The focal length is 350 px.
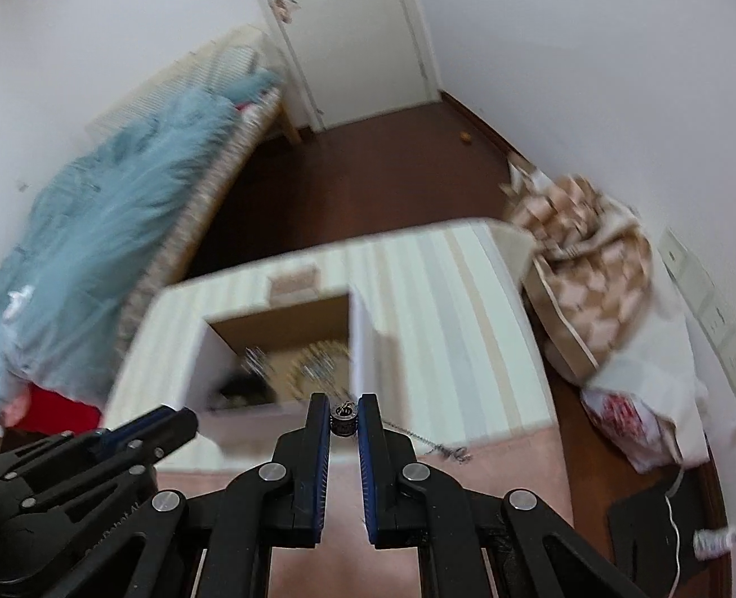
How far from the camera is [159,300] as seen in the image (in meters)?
0.541

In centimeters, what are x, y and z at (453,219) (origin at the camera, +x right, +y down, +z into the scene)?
(30.5, -28.1, 118.9)

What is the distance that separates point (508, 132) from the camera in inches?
50.92

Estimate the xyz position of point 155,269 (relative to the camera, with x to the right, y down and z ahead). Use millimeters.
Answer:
(-455, -69, 648)

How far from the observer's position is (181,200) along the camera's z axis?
76.5 centimetres

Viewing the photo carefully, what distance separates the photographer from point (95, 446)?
123 mm

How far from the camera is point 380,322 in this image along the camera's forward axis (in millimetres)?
378

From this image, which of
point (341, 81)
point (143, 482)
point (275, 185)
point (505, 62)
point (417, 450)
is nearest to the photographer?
point (143, 482)

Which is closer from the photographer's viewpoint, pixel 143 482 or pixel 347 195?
pixel 143 482

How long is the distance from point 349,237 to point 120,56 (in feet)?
7.296

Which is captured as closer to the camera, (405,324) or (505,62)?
(405,324)

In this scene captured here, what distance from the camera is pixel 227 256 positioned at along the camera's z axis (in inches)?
55.81

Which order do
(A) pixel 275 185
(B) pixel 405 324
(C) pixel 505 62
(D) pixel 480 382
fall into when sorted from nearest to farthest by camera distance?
(D) pixel 480 382 < (B) pixel 405 324 < (C) pixel 505 62 < (A) pixel 275 185

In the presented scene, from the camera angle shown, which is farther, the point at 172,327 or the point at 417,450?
the point at 172,327

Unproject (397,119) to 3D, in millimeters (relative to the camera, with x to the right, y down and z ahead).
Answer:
(205, -1165, 2036)

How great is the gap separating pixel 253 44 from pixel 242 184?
92.9 centimetres

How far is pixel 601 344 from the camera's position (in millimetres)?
543

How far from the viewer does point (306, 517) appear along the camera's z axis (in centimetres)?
6.3

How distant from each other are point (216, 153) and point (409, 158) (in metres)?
0.933

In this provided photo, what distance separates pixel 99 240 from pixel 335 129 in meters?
1.991

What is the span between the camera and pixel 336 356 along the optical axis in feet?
1.181

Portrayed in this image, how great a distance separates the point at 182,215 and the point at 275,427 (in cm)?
70.4

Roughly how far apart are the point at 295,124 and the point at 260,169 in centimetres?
45.9
